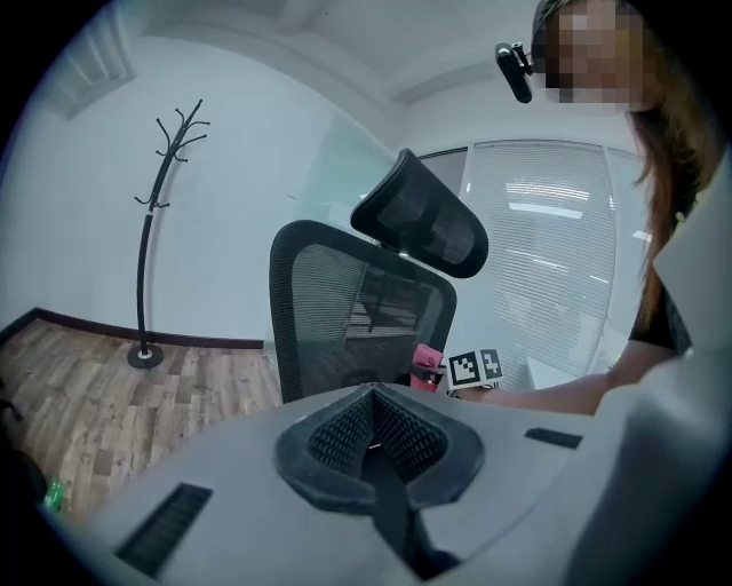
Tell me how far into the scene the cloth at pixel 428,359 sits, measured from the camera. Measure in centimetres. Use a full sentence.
The cloth at pixel 428,359 lies at roughly 35.3 cm from the camera.
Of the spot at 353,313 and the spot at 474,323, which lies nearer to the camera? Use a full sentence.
The spot at 353,313 and the spot at 474,323 differ in depth, and the closer of them is the spot at 353,313.
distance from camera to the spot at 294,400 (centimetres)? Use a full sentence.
Seen from the camera, the spot at 294,400 lies at a depth of 24.8 cm.
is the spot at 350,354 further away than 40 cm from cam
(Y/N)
N
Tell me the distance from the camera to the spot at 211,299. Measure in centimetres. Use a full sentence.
The estimated depth of the spot at 211,299 from the camera is 106.2 cm.
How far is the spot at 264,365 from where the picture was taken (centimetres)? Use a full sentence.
The depth of the spot at 264,365 is 122.1 cm.
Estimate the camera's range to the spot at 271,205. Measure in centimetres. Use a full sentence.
The depth at the spot at 271,205 is 116.4 cm.
